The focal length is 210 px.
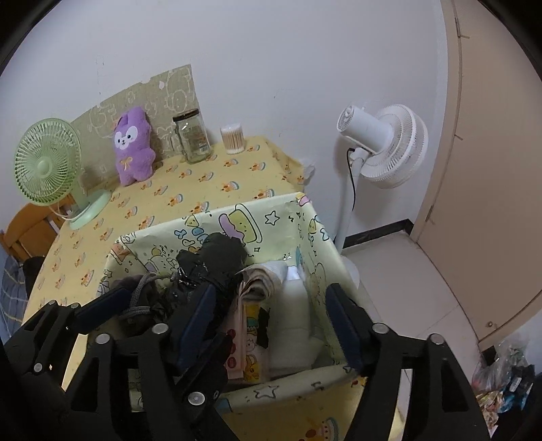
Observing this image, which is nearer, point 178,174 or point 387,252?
point 178,174

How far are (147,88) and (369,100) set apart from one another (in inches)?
29.19

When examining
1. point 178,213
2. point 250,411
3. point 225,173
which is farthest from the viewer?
point 225,173

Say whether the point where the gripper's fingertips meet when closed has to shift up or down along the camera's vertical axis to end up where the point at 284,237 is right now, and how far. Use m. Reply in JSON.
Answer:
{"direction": "up", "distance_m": 0.032}

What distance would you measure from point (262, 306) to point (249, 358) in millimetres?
49

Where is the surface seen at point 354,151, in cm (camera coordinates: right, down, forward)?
(25.8, -24.9, 56.0)

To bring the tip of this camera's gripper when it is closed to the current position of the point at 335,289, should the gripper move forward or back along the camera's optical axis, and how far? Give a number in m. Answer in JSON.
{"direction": "back", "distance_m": 0.028}

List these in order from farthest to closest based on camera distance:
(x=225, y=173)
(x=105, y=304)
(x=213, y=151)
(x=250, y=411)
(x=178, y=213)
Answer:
(x=213, y=151) → (x=225, y=173) → (x=178, y=213) → (x=105, y=304) → (x=250, y=411)

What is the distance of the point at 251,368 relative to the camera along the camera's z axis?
0.122m

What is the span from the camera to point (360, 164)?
1.911 ft

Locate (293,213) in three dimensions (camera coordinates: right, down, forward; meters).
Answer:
(0.023, -0.019, 0.191)

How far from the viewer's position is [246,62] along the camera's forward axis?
448 millimetres

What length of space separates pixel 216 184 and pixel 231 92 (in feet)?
1.080

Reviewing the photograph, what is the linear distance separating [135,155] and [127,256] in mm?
433

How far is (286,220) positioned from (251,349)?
117 mm

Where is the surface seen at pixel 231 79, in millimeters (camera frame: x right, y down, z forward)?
(-109, -444, 478)

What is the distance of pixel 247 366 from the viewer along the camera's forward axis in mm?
120

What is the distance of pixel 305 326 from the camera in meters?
0.160

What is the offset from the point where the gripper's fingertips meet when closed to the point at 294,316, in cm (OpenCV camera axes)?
(2.0, 3.4, 3.7)

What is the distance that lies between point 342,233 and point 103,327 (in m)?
0.852

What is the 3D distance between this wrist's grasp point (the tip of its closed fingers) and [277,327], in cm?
5.0

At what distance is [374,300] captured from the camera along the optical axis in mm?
904

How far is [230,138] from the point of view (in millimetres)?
490

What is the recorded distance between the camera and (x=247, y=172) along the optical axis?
427 mm

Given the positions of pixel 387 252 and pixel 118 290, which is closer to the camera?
pixel 118 290

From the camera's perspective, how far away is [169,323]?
7.6cm

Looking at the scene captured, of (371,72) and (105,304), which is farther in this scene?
(371,72)
